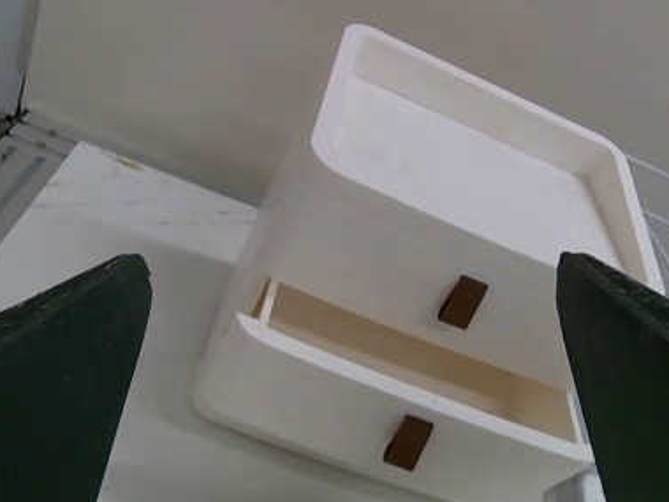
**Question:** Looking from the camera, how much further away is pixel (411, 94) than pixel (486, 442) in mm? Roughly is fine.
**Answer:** 104 mm

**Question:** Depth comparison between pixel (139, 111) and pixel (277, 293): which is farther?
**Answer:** pixel (139, 111)

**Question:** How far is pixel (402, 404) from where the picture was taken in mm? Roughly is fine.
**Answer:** 440 mm

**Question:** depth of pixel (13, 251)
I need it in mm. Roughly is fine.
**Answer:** 604 mm

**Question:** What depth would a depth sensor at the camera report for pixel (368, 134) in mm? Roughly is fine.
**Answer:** 490 mm

